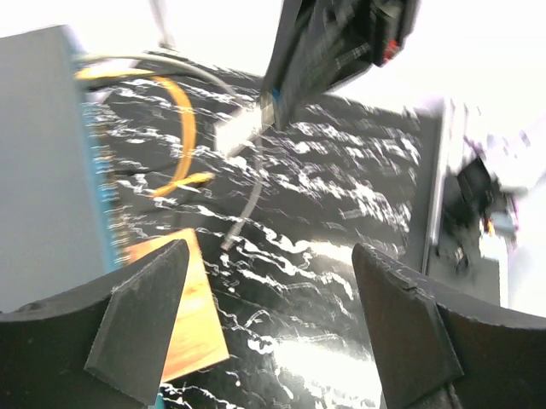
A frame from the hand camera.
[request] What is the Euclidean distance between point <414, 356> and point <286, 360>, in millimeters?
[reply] 444
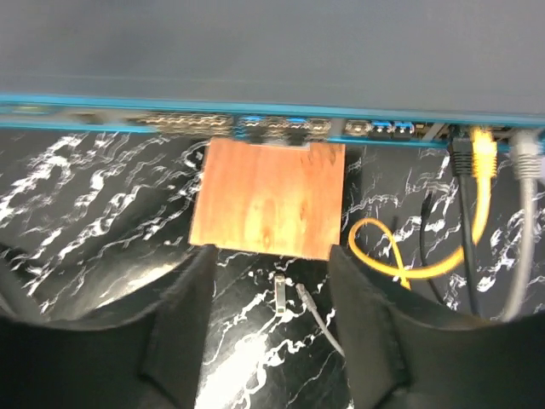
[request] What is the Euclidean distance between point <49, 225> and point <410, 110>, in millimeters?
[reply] 543
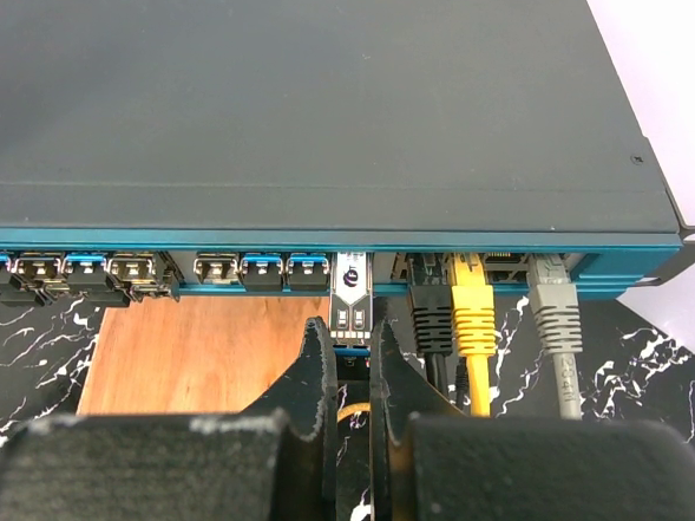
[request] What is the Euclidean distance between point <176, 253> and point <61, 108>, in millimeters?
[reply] 68
